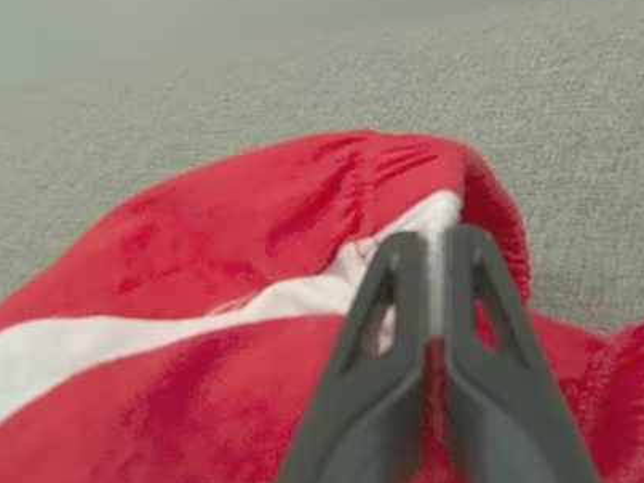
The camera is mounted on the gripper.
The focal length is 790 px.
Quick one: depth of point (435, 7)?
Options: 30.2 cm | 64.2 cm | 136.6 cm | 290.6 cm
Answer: 64.2 cm
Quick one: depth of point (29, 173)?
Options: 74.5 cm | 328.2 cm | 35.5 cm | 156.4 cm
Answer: 35.5 cm
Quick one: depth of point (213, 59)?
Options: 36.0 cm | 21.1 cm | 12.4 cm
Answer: 36.0 cm
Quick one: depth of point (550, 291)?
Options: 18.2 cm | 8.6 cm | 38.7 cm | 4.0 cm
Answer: 18.2 cm
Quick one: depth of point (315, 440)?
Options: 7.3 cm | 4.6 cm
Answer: 7.3 cm
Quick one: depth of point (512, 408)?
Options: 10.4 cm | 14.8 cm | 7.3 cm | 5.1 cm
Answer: 7.3 cm
